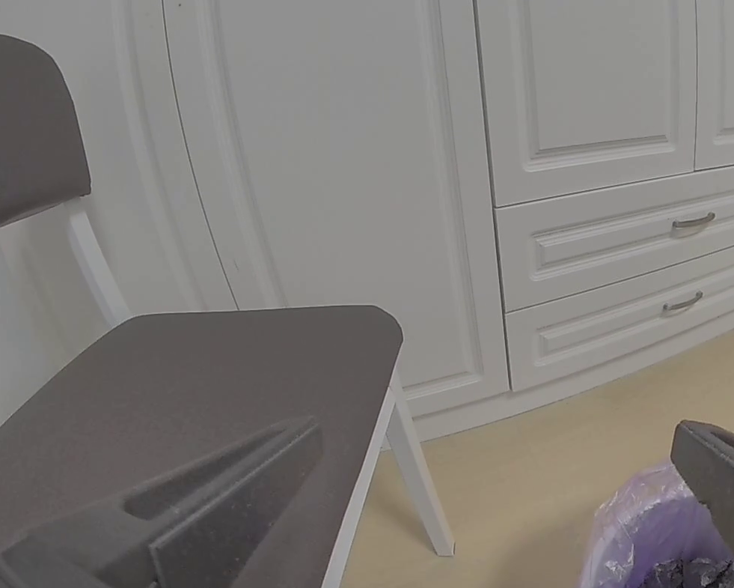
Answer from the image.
<question>What's the distance from my viewpoint to the point at column 509, row 2, in cm?</question>
<answer>39.5 centimetres</answer>
<question>What's the distance to the point at column 193, row 335 from the camera position, in cm?</question>
<answer>39.6 centimetres</answer>
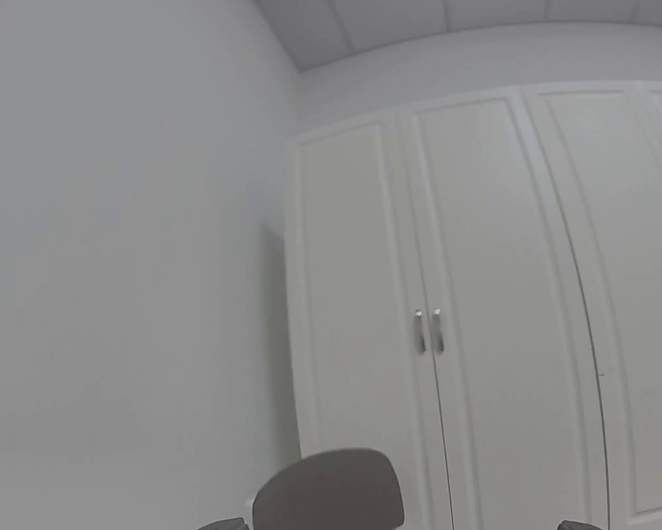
<question>What's the distance from my viewpoint to the point at column 598, row 164, in cm?</question>
<answer>77.5 centimetres</answer>
<question>What's the distance to the point at column 421, row 346 from the camera position, in cm?</question>
<answer>79.7 centimetres</answer>
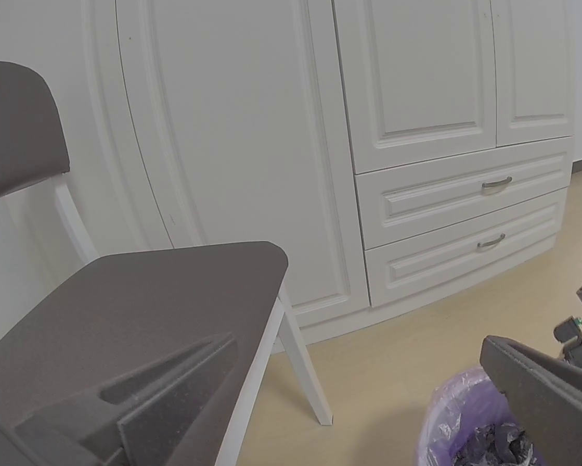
<question>What's the distance from my viewpoint to the point at column 360, row 212, in cm?</question>
<answer>56.9 centimetres</answer>
<question>What's the distance to the point at column 288, row 392 from the camera position, in cm?</question>
<answer>61.4 centimetres</answer>
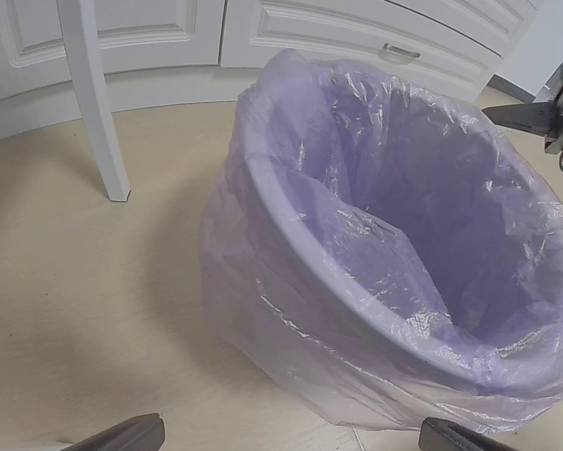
<question>What's the distance from my viewpoint to the point at column 90, row 195, in cm?</question>
<answer>37.5 centimetres</answer>
<question>What's the distance to the point at column 64, row 404 from the camera position, in cm?</question>
<answer>21.0 centimetres</answer>
